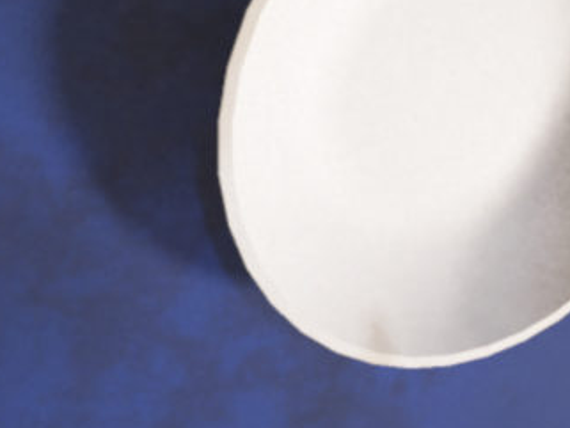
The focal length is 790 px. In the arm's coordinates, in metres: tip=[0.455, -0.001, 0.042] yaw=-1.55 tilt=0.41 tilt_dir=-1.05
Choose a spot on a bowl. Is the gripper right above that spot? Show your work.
Bowl: at (466, 93)
Spot straight below the gripper: (159, 175)
Offset right in the picture ≈ 0.083 m
Offset up in the picture ≈ 0.013 m
Picture right, in the arm's axes = (cos(yaw), sin(yaw)) = (cos(-1.55), sin(-1.55)) = (0.021, -1.000)
Picture up, in the arm's axes = (-sin(yaw), cos(yaw)) = (1.000, 0.021)
Move = offset right * picture right + offset up * picture up = 0.083 * (0.021, -1.000) + 0.013 * (1.000, 0.021) = (0.015, -0.083) m
Target = tip + move = (0.455, -0.001) + (0.015, -0.083) = (0.470, -0.084) m
Length of the move = sqrt(0.015^2 + (-0.083)^2) = 0.084 m
Lined up (within 0.02 m)? 0.084 >= 0.02, so no
